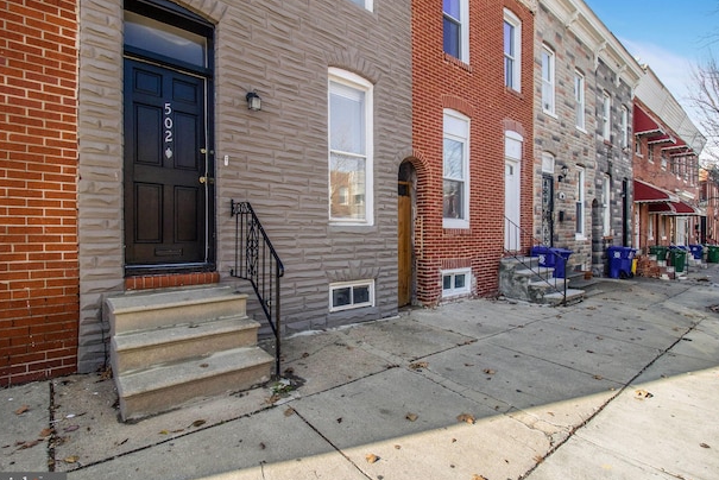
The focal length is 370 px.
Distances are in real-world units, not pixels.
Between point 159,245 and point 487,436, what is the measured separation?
3.65m

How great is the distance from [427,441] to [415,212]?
465cm

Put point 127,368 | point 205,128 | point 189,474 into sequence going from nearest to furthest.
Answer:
point 189,474 → point 127,368 → point 205,128

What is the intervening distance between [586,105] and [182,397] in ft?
44.5

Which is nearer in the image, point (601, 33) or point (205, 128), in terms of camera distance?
point (205, 128)

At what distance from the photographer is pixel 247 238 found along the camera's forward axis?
4.29 metres

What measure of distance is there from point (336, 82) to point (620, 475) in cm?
531

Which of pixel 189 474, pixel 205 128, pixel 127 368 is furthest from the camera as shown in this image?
pixel 205 128

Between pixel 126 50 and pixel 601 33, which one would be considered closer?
pixel 126 50

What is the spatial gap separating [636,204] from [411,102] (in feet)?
47.6

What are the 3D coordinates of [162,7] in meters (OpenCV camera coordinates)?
(-2.06, -2.42, 3.96)

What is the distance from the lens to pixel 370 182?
5.80m

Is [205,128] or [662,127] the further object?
[662,127]

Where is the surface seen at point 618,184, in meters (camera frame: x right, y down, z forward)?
(9.64, -2.05, 13.75)

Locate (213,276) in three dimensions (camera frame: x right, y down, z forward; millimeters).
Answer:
(-1600, 399, 4105)

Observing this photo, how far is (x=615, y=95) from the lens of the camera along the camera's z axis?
45.0 ft

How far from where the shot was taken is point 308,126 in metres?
4.94

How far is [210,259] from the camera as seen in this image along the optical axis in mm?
4336

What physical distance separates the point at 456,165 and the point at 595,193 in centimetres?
749

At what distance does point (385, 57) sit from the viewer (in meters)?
5.92

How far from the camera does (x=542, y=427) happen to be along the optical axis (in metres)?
2.79

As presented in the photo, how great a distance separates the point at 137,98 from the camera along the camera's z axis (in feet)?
12.9

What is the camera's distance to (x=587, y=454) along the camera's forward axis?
2466 mm
